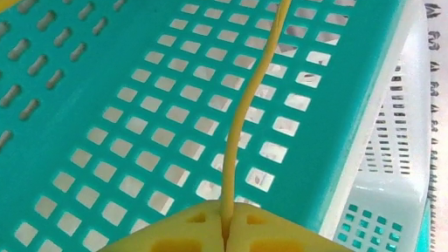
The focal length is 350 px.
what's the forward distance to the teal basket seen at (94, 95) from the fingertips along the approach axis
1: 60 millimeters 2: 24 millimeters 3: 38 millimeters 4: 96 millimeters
1
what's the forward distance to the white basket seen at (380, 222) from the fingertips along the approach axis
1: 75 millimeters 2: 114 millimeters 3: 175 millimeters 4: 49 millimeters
3
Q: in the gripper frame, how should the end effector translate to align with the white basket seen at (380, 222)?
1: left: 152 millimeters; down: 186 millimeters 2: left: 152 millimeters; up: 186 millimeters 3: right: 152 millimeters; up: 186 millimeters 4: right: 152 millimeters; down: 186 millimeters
4
